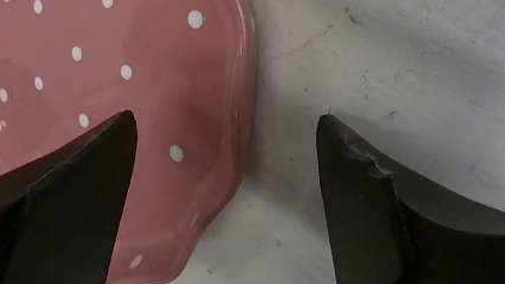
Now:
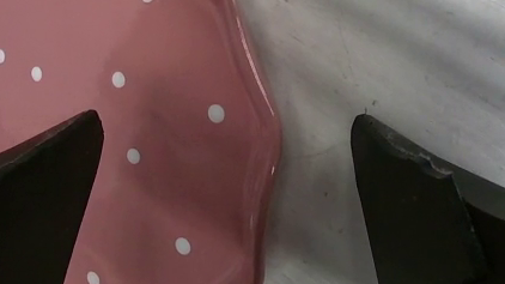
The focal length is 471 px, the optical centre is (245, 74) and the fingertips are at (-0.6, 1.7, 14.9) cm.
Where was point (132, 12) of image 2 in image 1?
out of view
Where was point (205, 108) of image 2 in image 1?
[185, 16]
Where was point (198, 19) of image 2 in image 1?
out of view
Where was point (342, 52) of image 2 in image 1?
out of view
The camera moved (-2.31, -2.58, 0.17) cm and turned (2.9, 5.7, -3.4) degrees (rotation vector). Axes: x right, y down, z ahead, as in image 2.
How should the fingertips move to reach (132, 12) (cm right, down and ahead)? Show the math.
Same point in image 1: out of view, so can't triangulate
Depth by eye ~ 17.7 cm
Right of the camera = (x - centre x) * depth / focal length = (132 - 245) * 17.7 / 471 = -4.2 cm
Down from the camera = (y - centre y) * depth / focal length = (12 - 74) * 17.7 / 471 = -2.3 cm
Offset = (right, down, depth) - fingertips = (-4.2, -2.3, 17.7) - (-0.6, 1.7, 14.9) = (-3.6, -4.0, 2.8) cm
Would the fingertips close on that exact spot? no
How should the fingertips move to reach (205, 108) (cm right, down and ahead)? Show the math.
Same point in image 1: (185, 16)
Lens distortion: small
Without the rotation = (185, 16) rotated by (-2.9, -5.7, 3.4) degrees = (140, 34)
Disparity in y = 34 - 108 = -74 px
Pixels from centre = 34 - 74 = -40 px
Depth = (focal length * move down - pixels from centre * move ahead) / disparity = (471 * (-2.58) - (-40) * 0.17) / (-74) = (-1215.18 - (-6.8)) / (-74) = -1208.38 / (-74) = 16.3 cm
Right of the camera = (x - centre x) * depth / focal length = (205 - 245) * 16.3 / 471 = -1.4 cm
Down from the camera = (y - centre y) * depth / focal length = (108 - 74) * 16.3 / 471 = 1.2 cm
Offset = (right, down, depth) - fingertips = (-1.4, 1.2, 16.3) - (-0.6, 1.7, 14.9) = (-0.8, -0.5, 1.4) cm
Would the fingertips close on that exact spot? maybe
